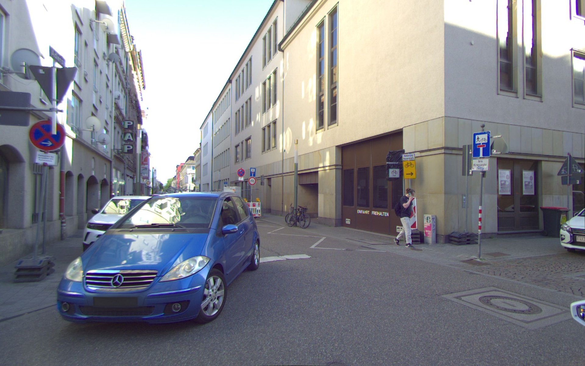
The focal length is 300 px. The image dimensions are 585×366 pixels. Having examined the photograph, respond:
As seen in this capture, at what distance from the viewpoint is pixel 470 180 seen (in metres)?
10.2

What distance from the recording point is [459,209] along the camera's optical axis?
10012mm

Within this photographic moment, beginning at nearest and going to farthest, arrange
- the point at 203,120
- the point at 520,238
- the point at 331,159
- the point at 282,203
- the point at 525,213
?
the point at 520,238 → the point at 525,213 → the point at 331,159 → the point at 282,203 → the point at 203,120

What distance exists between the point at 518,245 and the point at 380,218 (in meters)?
5.00

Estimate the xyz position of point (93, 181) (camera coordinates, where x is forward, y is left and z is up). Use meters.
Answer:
(16.09, 10.82, 0.18)

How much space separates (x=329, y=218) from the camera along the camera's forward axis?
16.1m

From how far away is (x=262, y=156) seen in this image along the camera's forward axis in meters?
26.9

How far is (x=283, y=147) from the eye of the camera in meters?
22.2

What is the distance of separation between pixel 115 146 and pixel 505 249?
78.2ft

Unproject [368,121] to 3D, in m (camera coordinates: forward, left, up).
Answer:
(13.21, -3.23, 2.68)

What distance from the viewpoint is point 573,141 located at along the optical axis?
1222 centimetres

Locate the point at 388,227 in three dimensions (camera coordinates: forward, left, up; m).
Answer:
(12.61, -3.95, -1.69)

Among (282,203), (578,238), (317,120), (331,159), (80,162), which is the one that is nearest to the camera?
(578,238)

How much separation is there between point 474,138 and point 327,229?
716cm

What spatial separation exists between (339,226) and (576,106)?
35.8 feet

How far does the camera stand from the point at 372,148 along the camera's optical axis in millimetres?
13618

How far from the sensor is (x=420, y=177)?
10.5m

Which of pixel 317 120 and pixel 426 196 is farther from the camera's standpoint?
pixel 317 120

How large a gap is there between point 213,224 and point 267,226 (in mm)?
10236

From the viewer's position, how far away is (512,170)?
36.7ft

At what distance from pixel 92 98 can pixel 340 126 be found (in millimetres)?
12754

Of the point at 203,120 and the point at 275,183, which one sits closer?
the point at 275,183

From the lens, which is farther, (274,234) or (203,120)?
(203,120)
